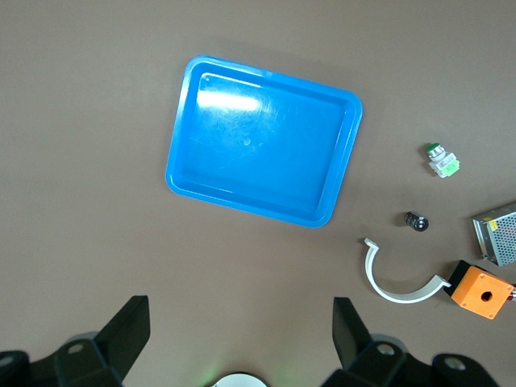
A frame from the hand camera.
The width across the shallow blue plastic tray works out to 33.3 centimetres.
